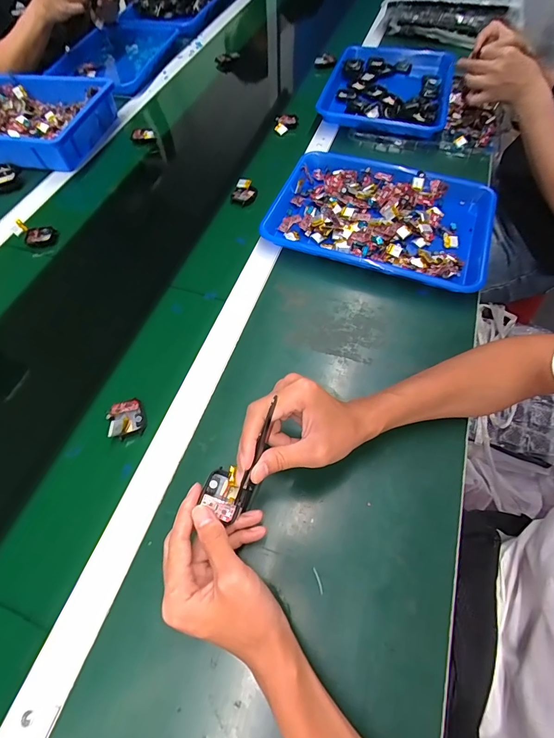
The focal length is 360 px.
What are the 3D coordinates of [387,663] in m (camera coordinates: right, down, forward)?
(0.095, 0.254, 0.315)

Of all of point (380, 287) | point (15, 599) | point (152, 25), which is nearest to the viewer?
point (15, 599)

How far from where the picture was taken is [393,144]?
0.71 metres

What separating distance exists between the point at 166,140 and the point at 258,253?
90.52 inches

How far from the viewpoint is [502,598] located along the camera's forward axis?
410 millimetres

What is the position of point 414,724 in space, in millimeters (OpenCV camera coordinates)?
(110, 283, 291)

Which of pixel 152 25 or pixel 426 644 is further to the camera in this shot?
pixel 152 25

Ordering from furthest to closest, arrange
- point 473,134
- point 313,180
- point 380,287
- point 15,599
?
1. point 473,134
2. point 313,180
3. point 380,287
4. point 15,599

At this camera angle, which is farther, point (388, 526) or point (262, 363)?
point (262, 363)

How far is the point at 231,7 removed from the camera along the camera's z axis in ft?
3.92

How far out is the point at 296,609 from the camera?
1.103 feet

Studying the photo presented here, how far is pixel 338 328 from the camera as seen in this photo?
49.3 cm

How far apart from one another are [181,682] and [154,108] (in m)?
2.54

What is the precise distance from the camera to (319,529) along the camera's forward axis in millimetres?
369

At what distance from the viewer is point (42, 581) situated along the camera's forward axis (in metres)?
0.36

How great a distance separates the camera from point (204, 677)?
12.24 inches

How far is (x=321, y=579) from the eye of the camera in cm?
34.8

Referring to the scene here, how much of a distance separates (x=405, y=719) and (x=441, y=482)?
0.656 feet

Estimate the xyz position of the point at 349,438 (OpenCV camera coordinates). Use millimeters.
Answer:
(67, 64, 339)

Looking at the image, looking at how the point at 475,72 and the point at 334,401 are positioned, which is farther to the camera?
the point at 475,72

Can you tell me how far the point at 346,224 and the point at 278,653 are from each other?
1.768ft

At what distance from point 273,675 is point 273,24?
184.4cm

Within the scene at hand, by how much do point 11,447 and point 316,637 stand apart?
99.6 cm
